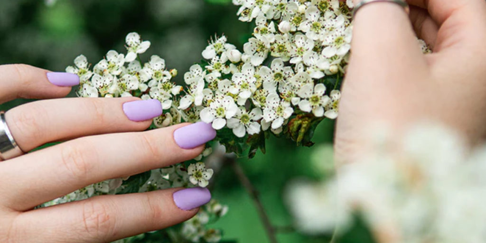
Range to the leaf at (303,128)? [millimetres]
264 millimetres or so.
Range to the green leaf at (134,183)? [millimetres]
278 millimetres or so.
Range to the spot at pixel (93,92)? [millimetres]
283 millimetres or so.
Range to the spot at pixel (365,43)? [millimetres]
237 millimetres or so.
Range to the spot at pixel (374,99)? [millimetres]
229 millimetres or so.
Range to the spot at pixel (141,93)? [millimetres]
286 millimetres or so.
